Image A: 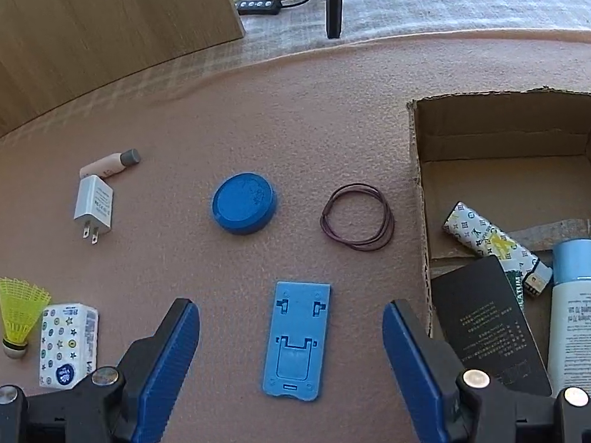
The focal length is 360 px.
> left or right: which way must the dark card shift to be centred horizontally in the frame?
Left
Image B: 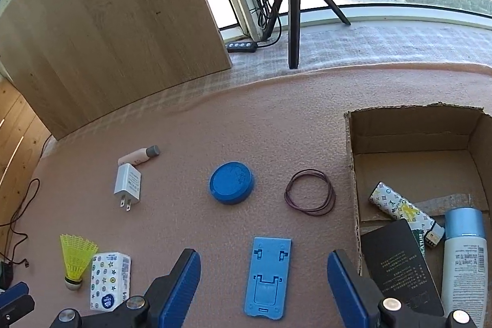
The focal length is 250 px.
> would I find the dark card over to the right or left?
Right
